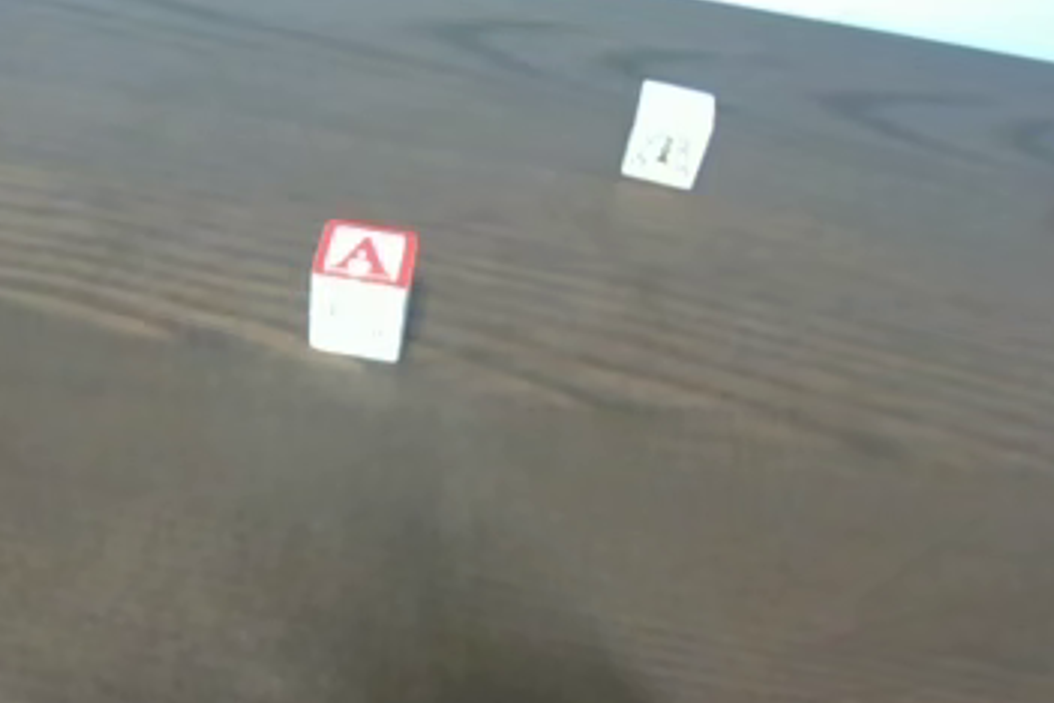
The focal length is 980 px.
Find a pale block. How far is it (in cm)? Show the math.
Position in the image: (671, 136)
Opposite edges: (657, 182), (682, 89)
Apparent size = sqrt((682 - 657)**2 + (182 - 89)**2) = 96 px
Physical size ~ 3.7 cm
Depth = focal length * physical size / apparent size = 980 * 3.7 / 96 = 37.8 cm
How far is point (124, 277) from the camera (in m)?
0.33
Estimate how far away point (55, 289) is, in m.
0.32
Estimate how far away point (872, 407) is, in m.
0.33
